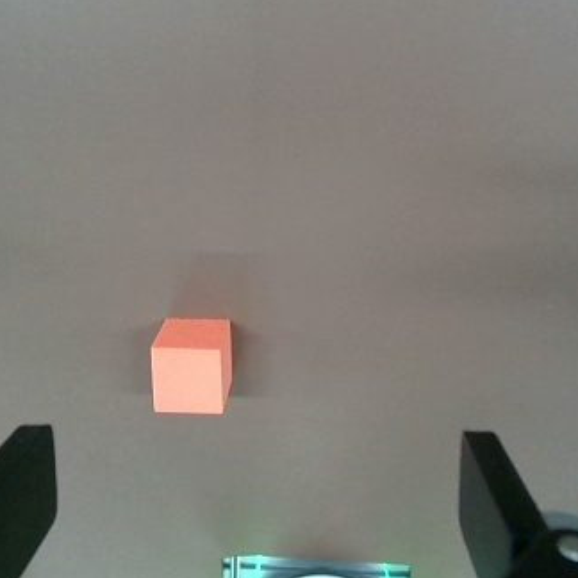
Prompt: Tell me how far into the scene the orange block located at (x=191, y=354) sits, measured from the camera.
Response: Around 58.4 centimeters

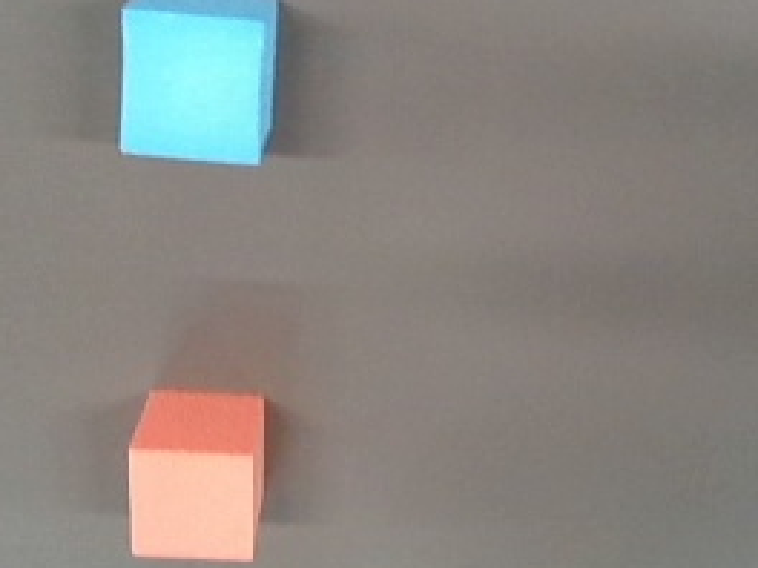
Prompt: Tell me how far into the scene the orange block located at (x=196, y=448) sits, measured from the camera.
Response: Around 53.7 centimeters

